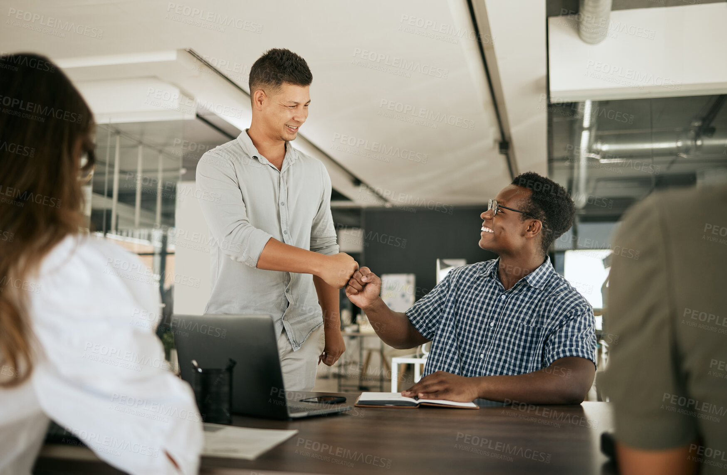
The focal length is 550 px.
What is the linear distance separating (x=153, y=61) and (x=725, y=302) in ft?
15.0

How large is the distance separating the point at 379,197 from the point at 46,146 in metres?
9.78

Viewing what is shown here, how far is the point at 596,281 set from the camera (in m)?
4.93

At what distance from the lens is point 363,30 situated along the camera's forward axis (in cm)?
375

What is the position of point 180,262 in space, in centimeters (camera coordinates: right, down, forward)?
(-186, 25, 561)

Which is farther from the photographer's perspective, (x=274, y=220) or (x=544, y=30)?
(x=544, y=30)

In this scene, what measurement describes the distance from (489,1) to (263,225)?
239 centimetres

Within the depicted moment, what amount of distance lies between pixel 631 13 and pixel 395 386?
370cm

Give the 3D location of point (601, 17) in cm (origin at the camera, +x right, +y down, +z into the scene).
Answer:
(172, -159, 397)

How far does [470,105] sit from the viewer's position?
5.29 meters

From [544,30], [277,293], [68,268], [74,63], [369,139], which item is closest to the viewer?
[68,268]

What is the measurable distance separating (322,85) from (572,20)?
2124 mm

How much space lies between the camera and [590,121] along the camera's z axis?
197 inches

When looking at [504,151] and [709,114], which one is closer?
[709,114]

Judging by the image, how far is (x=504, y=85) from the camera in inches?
189

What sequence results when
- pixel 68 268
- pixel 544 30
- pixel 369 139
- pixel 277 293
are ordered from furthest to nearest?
pixel 369 139 > pixel 544 30 > pixel 277 293 > pixel 68 268

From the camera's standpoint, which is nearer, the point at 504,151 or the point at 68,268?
the point at 68,268

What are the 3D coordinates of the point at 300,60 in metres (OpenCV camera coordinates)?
(-0.23, -0.66, 2.04)

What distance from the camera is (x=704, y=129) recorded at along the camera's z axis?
4.54 m

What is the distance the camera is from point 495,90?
533 centimetres

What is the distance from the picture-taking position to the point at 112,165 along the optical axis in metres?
5.05

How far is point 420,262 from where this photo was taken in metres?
11.8

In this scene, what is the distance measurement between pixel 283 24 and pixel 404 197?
6.98 metres
